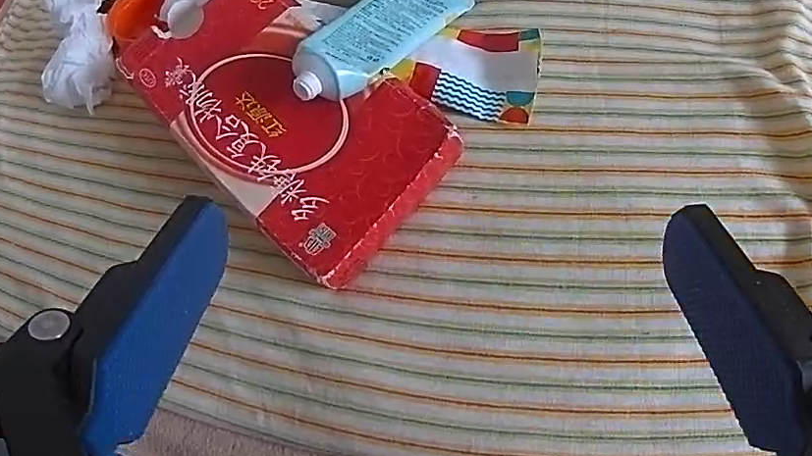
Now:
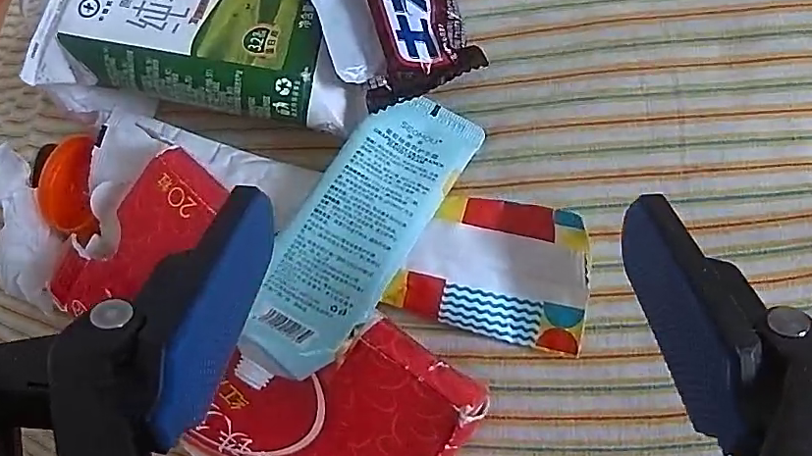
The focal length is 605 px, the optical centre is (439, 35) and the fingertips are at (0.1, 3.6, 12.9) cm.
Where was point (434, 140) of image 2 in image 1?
out of view
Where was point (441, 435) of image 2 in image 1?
[432, 148]
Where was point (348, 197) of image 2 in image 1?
[384, 6]
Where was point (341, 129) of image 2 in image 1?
out of view
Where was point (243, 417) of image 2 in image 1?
[278, 141]
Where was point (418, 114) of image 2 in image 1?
out of view
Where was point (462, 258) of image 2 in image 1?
[453, 59]
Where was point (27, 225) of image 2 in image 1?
[92, 36]
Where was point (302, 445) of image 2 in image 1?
[323, 161]
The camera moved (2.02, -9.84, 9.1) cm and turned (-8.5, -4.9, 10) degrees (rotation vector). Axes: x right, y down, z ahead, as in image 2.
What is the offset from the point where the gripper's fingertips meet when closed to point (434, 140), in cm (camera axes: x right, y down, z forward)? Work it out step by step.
In image 1: out of view, so can't triangulate
Depth ≈ 19.5 cm
Right of the camera = (x - centre x) × depth / focal length = (434 - 439) × 19.5 / 605 = -0.2 cm
Down from the camera = (y - centre y) × depth / focal length = (140 - 35) × 19.5 / 605 = 3.4 cm
From the fingertips = (right, down, depth) - fingertips = (-0.2, 3.4, 19.5) - (0.1, 3.6, 12.9) = (-0.3, -0.2, 6.6) cm
Between the fingers? no
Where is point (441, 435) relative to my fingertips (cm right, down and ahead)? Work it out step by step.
In image 1: (432, 148)
Lens distortion: too large to triangulate
Depth ≈ 13.4 cm
Right of the camera ≈ 0.0 cm
Down from the camera ≈ 10.6 cm
From the fingertips = (right, down, depth) - fingertips = (0.0, 10.6, 13.4) - (0.1, 3.6, 12.9) = (-0.1, 7.0, 0.5) cm
Between the fingers? no
